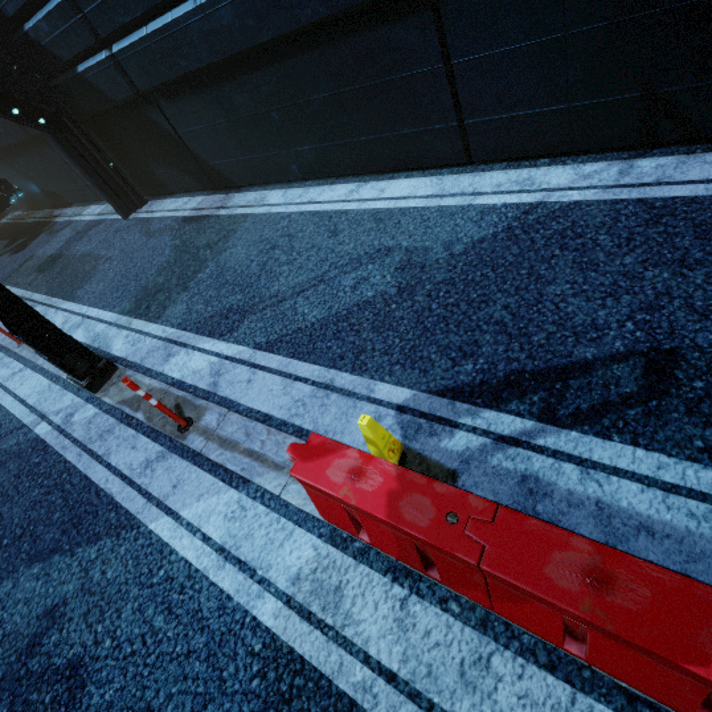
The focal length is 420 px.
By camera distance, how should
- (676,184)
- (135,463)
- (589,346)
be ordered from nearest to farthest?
(589,346), (676,184), (135,463)

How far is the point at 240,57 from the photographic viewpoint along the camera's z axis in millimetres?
6210

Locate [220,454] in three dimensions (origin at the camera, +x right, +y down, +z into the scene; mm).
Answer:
(-1446, 1032, 4503)

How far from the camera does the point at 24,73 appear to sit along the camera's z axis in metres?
8.29

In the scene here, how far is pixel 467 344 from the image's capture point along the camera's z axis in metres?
4.15

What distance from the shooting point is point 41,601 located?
4277 millimetres

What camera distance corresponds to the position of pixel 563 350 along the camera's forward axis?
3.73 m

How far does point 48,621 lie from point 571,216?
6.70 meters

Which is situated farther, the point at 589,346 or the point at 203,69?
the point at 203,69

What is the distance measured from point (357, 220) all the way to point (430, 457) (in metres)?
3.98

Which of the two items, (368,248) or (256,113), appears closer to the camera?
(368,248)

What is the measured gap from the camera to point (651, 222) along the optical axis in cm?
417

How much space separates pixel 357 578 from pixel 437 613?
62 centimetres

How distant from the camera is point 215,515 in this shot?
4.09 metres

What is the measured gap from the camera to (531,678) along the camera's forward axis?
2.61 metres

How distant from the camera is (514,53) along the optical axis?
458 cm

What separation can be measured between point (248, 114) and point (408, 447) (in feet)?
21.2

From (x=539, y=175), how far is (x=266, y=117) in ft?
14.9

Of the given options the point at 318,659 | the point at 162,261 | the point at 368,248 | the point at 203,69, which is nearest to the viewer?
the point at 318,659

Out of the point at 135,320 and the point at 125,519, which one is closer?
the point at 125,519

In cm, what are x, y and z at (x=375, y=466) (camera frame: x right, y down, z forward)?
(12, 72, 284)

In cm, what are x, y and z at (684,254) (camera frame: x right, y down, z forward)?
(292, -91, 383)

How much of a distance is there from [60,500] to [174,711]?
3.03 m
